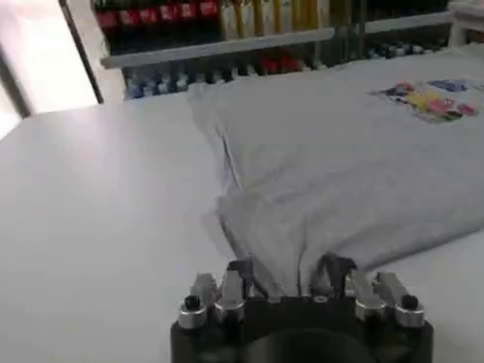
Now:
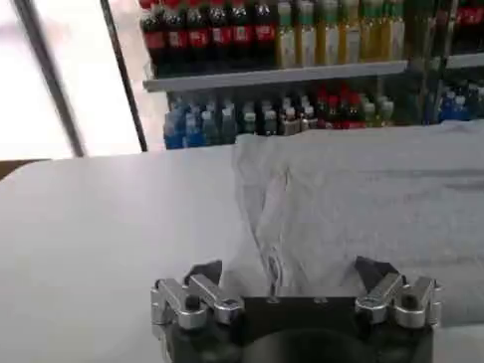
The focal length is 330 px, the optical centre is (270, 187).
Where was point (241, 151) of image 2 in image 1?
[193, 96]
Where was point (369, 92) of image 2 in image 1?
[308, 59]
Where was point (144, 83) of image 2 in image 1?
[101, 60]
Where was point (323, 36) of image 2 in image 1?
[260, 9]
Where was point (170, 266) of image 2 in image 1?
[155, 152]
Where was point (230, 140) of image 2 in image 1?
hidden
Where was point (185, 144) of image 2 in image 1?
hidden
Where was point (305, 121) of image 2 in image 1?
hidden
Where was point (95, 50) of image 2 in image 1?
[41, 31]
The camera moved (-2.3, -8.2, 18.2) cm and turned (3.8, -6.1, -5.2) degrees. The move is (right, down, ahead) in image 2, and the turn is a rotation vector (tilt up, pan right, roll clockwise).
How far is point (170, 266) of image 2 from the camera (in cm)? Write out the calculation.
Same point in image 1: (155, 152)
Lens distortion: small
Corrected for the turn = (155, 152) rotated by (-3.8, 6.1, 5.2) degrees = (196, 166)
Shift in y = 166 - 266 = -100 px
Pixels from centre = 166 - 187 = -21 px
Depth = (focal length · move down - pixels from centre · move ahead) / shift = (330 · (-8.2) - (-21) · 18.2) / (-100) = (-2706 - (-382.2)) / (-100) = -2323.8 / (-100) = 23.2 cm
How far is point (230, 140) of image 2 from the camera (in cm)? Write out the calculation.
Same point in image 1: hidden, so can't triangulate
Depth by eye ≈ 121.6 cm
